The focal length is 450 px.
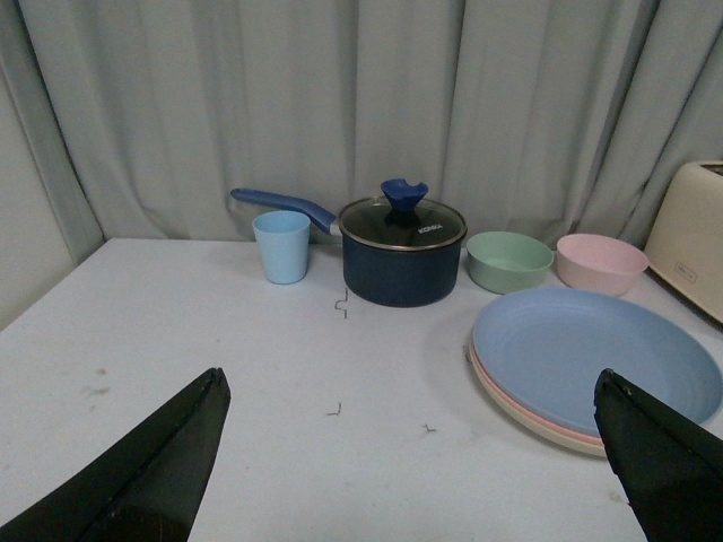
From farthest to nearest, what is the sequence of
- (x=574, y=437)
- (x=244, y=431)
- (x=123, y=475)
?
(x=244, y=431)
(x=574, y=437)
(x=123, y=475)

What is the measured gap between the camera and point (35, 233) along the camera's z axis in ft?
1.966

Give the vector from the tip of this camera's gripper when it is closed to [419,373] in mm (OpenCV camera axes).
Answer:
(53, 80, 377)

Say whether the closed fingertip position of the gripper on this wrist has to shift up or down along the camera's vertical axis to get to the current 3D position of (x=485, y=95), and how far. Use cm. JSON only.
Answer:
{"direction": "up", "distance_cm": 25.6}

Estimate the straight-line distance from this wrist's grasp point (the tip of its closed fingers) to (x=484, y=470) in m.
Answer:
0.324

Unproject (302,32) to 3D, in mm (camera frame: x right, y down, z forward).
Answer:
(-72, -299, 545)

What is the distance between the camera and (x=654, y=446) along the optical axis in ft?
0.268

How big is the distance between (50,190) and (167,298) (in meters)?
0.225

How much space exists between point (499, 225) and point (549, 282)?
0.116 metres

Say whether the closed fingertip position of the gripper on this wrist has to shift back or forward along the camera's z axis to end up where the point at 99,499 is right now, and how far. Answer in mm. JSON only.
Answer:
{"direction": "back", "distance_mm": 39}

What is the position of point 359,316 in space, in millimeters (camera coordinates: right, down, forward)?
(-2, 49, 571)

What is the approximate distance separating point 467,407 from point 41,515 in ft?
1.361

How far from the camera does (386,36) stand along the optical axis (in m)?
0.542

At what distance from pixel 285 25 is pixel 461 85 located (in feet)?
0.748

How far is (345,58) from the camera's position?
56.8 centimetres

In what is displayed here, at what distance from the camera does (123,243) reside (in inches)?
29.36

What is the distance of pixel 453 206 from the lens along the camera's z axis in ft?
2.234

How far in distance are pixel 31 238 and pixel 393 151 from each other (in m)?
0.502

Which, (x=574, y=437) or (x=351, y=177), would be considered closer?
(x=574, y=437)

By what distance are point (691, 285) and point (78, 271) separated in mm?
864

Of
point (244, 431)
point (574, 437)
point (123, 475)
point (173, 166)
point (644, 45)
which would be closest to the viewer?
point (123, 475)

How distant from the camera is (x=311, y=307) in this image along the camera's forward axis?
58.5cm

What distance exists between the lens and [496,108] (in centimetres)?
58.6

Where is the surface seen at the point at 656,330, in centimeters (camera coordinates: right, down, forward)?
(32.0, 5.7, 48.4)

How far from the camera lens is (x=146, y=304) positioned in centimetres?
59.0

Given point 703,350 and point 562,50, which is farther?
point 562,50

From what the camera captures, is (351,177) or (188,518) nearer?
(188,518)
